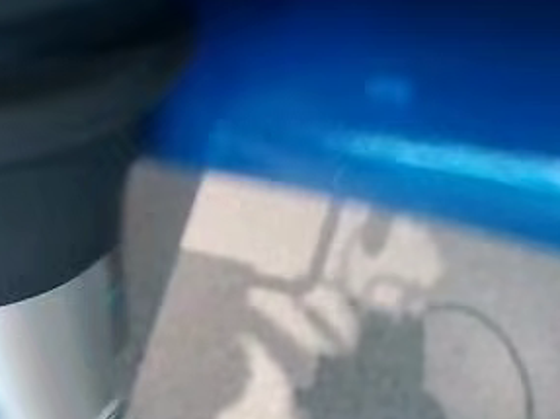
(1) How do the spot at pixel (320, 55) and the spot at pixel (553, 271) compare, which is closer to the camera?
Solution: spot at pixel (320, 55)
(2) What distance is the spot at pixel (114, 199) from the camera at? I need it in cm.
Solution: 9.2
(3) Find the distance between the spot at pixel (151, 367) and the camera. I need it in cm.
Solution: 52.2
